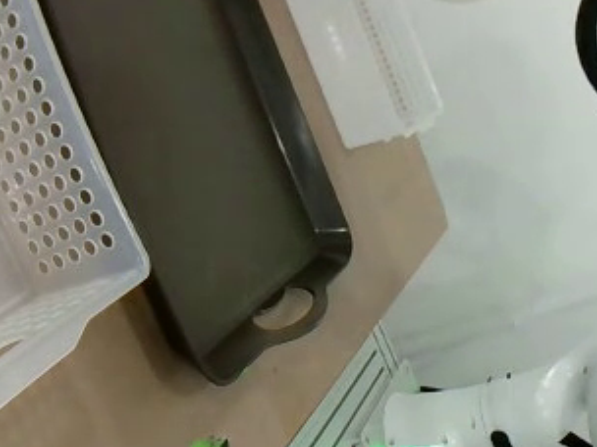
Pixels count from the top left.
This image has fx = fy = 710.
(1) Tell me if the surface at x=138, y=118 is nearer to the camera than 310 mm.
Solution: No.
(2) The surface at x=36, y=397 closer than 700 mm to the lens?
Solution: Yes.
(3) Which one is less deep in the scene, the surface at x=578, y=306 or the surface at x=101, y=122?
Solution: The surface at x=101, y=122.
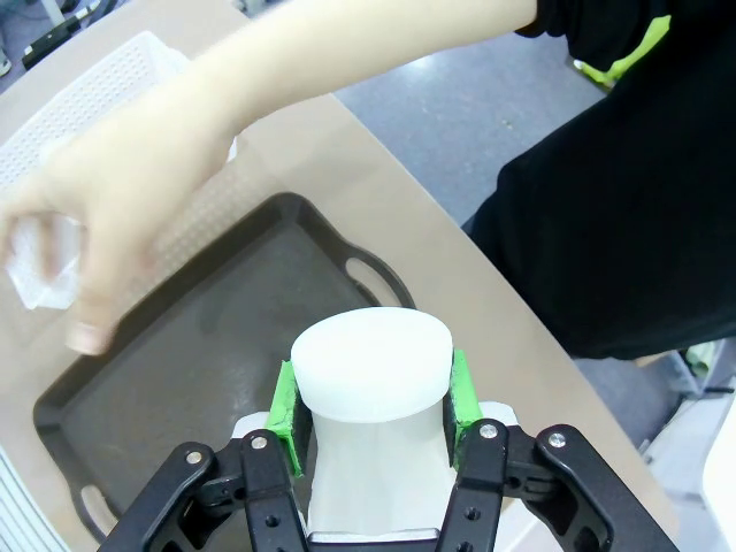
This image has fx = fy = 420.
(4) Tell me if the surface at x=482, y=116 is nearer to the camera than 700 mm.
Solution: No.
(5) The surface at x=129, y=330 closer than 160 mm to the lens?
Solution: No.
(6) Which one is less deep in the scene, the surface at x=305, y=40 or the surface at x=335, y=235?
Solution: The surface at x=305, y=40.
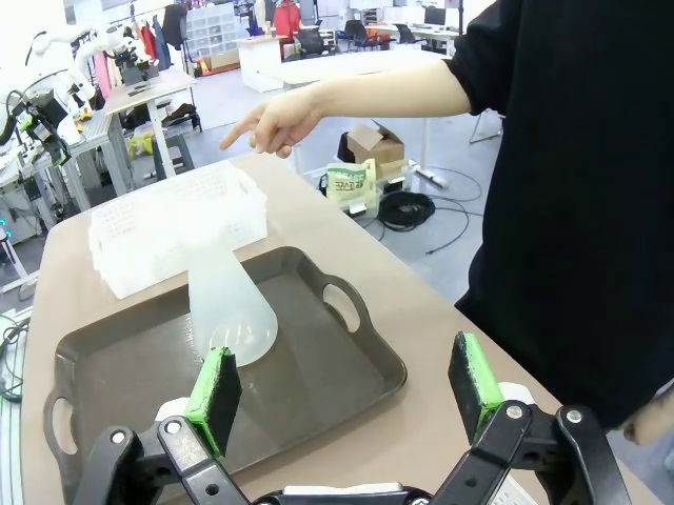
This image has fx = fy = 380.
(7) Tell me if the surface at x=162, y=41 is nearer to the camera than 1000 mm.
Solution: No.
(8) The surface at x=164, y=37 closer than 5000 mm to the lens?
Solution: Yes.
(9) Which one is less deep in the scene, the surface at x=329, y=390 or the surface at x=161, y=16?
Solution: The surface at x=329, y=390.
